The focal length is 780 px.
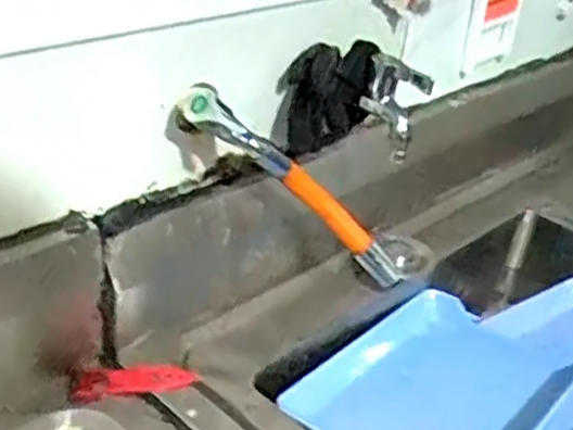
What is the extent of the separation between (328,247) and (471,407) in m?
0.302

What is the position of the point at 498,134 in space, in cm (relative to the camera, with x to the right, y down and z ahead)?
(28.9, -11.0, 105.7)

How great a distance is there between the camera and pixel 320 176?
1005mm

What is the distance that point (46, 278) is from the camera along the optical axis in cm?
75.7

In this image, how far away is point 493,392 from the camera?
95.1 cm

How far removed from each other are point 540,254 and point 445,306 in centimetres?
19.1

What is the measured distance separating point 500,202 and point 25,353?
0.704 metres

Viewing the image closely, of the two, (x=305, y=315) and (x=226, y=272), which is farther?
(x=305, y=315)

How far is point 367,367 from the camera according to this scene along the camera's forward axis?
978mm

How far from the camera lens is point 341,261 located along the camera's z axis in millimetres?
856

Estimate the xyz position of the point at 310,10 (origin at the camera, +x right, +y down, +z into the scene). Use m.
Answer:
(0.022, -0.188, 0.716)

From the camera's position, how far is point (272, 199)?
75.4 cm

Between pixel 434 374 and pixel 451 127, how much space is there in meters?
0.324

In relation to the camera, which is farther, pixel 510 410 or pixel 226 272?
pixel 510 410

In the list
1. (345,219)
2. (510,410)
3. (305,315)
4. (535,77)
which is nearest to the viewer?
(345,219)

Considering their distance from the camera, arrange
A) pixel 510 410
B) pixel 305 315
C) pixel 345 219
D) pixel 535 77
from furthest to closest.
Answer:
pixel 535 77 > pixel 510 410 > pixel 305 315 > pixel 345 219

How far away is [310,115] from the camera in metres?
0.731

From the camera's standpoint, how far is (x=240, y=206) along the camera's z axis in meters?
0.729

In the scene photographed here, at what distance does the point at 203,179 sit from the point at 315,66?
0.472 feet

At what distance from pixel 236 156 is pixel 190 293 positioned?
5.12 inches

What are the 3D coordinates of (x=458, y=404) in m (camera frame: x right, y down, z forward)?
(0.217, 0.239, 0.980)

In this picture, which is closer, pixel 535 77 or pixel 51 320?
pixel 51 320

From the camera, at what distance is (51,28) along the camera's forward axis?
2.952 ft
